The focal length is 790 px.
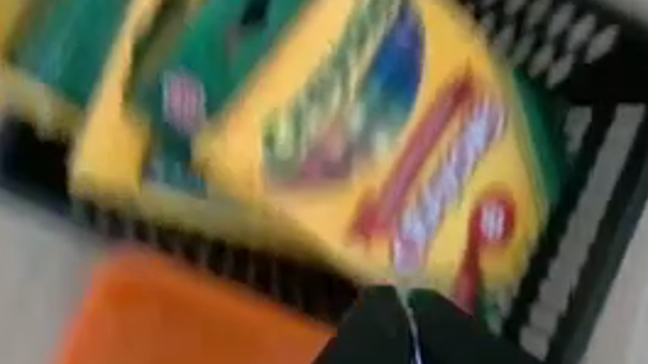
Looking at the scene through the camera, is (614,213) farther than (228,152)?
Yes

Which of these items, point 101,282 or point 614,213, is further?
point 614,213

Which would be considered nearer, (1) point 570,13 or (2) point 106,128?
(2) point 106,128

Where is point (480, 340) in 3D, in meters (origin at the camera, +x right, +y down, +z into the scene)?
(0.017, 0.018, 0.088)

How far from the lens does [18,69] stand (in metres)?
0.172

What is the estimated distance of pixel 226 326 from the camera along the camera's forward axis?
0.205 m

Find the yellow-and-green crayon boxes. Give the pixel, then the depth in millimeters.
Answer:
[368, 150], 191 millimeters

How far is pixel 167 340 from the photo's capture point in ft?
0.691

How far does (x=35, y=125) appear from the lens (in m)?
0.180

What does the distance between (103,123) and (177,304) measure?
0.051 metres

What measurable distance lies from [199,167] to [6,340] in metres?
0.100

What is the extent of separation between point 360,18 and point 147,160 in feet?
0.196

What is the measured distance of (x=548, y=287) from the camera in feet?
0.717

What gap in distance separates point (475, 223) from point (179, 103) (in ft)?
0.282

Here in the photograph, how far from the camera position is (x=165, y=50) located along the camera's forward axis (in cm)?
17.9

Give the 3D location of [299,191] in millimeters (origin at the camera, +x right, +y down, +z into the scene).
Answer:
(-6, 2, 184)

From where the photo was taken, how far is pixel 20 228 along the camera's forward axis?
0.775 feet

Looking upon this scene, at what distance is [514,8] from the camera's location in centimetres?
22.1
